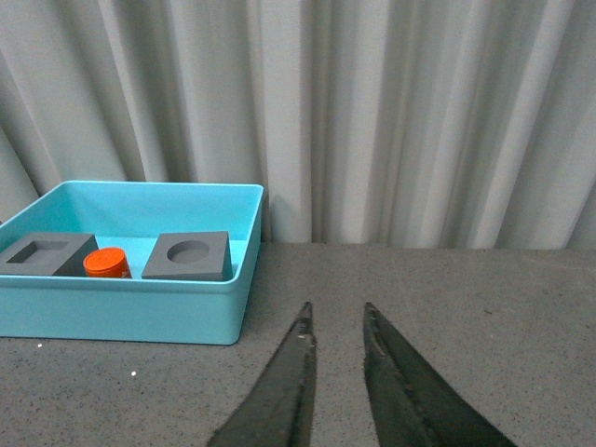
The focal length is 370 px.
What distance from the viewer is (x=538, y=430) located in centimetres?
35.1

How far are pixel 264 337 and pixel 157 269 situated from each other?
0.490 feet

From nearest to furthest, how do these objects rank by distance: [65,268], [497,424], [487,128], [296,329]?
1. [296,329]
2. [497,424]
3. [65,268]
4. [487,128]

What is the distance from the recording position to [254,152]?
59.5 centimetres

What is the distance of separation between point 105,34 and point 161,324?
1.306 feet

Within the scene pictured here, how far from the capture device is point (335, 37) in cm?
50.3

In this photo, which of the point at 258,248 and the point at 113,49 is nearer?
the point at 113,49

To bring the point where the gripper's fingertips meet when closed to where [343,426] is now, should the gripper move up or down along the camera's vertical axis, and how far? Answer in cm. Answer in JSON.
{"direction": "down", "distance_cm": 16.7}

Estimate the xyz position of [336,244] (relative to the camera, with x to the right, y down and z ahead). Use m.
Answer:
(0.064, 0.028, 0.630)

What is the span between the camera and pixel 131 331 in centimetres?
42.2

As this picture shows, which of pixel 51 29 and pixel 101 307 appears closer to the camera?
pixel 101 307

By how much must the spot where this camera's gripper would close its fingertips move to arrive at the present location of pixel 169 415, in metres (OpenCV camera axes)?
(-0.134, 0.160, 0.257)

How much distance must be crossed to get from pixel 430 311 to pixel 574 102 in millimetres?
361

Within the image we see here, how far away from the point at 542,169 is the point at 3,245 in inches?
30.66

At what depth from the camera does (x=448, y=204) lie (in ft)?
1.959

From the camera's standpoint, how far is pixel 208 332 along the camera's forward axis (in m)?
0.419

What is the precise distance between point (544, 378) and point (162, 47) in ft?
2.082

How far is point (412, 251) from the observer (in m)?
0.614

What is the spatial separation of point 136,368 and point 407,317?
0.331 metres

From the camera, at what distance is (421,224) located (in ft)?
2.021

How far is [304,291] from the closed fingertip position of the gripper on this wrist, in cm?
42.6

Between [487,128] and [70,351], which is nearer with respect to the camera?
[70,351]

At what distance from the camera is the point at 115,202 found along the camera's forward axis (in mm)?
603

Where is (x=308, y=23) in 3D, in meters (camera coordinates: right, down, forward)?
(0.013, -0.259, 0.466)

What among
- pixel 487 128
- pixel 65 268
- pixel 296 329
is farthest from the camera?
pixel 487 128

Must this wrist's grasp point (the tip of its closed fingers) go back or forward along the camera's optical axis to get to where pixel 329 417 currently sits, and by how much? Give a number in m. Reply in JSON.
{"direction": "forward", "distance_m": 0.259}

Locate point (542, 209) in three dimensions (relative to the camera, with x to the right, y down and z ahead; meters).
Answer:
(0.406, -0.030, 0.612)
